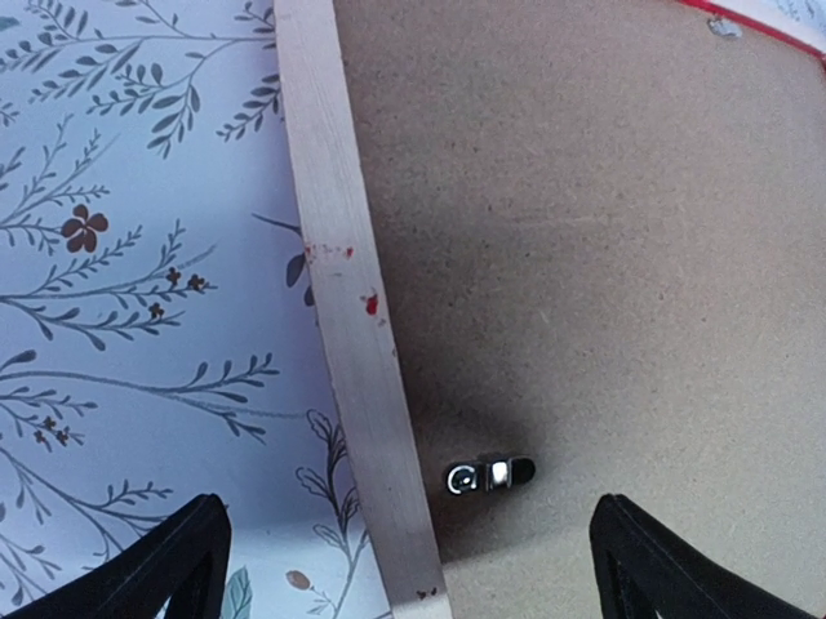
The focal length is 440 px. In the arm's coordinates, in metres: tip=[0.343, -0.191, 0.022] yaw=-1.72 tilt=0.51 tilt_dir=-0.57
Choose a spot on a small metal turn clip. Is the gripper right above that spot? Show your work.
Small metal turn clip: pixel (485, 473)
Going straight down, the gripper lands at: (408, 522)
Offset right in the image ≈ 0.022 m
Offset up in the image ≈ 0.007 m
Image right, in the arm's axes = (cos(yaw), sin(yaw)) = (cos(-1.72), sin(-1.72)) = (-0.149, -0.989)
Image up, in the arm's axes = (-sin(yaw), cos(yaw)) = (0.989, -0.149)
Move = offset right · image right + offset up · image up = 0.022 · (-0.149, -0.989) + 0.007 · (0.989, -0.149) = (0.004, -0.023) m
New position = tip + move = (0.343, -0.191) + (0.004, -0.023) = (0.347, -0.214) m
Length of the move = √(0.004² + (-0.023)²) = 0.023 m
Lined up (within 0.02 m)? 0.023 ≥ 0.02, so no
